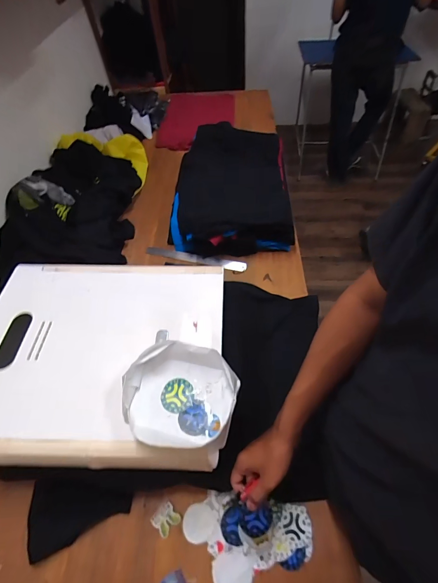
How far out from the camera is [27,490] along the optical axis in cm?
64.3

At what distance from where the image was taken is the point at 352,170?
7.827ft

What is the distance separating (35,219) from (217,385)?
29.40 inches

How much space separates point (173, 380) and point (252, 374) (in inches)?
9.22

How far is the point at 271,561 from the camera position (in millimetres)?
558

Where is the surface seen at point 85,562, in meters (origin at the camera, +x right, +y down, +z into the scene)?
(-0.232, 0.469, 0.581)

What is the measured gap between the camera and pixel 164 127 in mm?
1390

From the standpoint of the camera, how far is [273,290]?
0.883 m

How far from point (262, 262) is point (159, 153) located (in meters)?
0.737

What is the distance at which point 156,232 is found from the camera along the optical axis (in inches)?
40.00

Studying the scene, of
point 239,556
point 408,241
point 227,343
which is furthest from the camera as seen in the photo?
point 227,343

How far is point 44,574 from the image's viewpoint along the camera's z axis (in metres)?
0.576

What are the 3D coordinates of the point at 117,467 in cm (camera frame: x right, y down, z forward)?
(-16.8, 28.9, 53.8)

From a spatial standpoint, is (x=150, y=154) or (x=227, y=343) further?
(x=150, y=154)

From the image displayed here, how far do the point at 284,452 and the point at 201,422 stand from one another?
0.140 m

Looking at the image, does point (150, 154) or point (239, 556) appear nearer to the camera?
point (239, 556)

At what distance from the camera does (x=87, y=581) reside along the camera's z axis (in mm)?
568

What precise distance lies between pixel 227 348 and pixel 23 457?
0.425m

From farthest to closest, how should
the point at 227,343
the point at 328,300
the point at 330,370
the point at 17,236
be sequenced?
the point at 328,300 > the point at 17,236 > the point at 227,343 > the point at 330,370

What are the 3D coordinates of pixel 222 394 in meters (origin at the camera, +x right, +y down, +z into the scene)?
(0.007, 0.178, 0.559)

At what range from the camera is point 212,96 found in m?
1.539

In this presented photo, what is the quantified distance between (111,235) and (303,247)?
136.4 cm

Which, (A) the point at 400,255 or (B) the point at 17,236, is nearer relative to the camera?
(A) the point at 400,255
